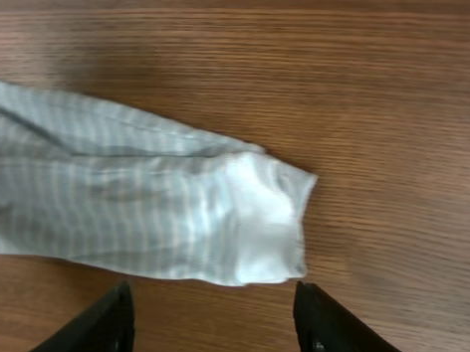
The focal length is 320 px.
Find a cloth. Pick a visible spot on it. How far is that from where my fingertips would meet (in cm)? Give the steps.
Where the fingertips would meet: pixel (221, 296), depth ≈ 9.5 cm
Cloth: pixel (56, 174), depth ≈ 21.5 cm
Forward = object depth - fingertip depth = 21.5 - 9.5 = 12.0 cm
Right of the fingertips ≈ -11.1 cm
Down from the fingertips ≈ -3.7 cm
Distance = √(forward² + right² + down²) = √(12.0² + (-11.1)² + (-3.7)²) = 16.8 cm
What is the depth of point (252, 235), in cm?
19.7
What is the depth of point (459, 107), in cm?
16.8
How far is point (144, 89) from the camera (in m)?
0.196
